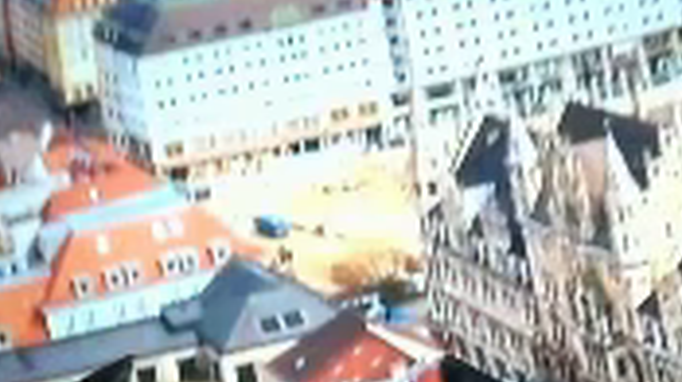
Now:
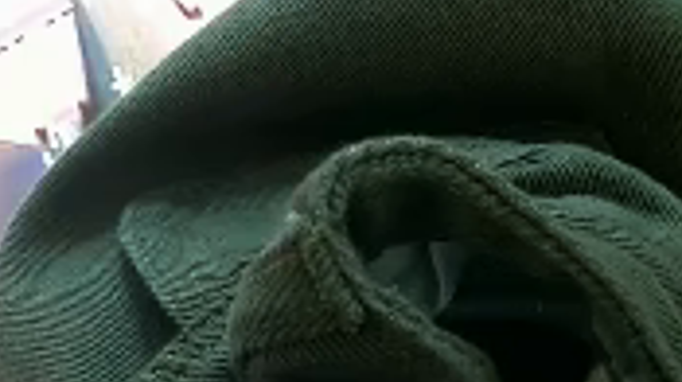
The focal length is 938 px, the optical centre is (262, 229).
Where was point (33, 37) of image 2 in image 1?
out of view
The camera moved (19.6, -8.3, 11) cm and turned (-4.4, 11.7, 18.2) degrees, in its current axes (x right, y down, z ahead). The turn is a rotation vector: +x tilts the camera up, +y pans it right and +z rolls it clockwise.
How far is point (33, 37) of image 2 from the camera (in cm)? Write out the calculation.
In image 1: out of view, so can't triangulate
Depth ≈ 28.4 cm
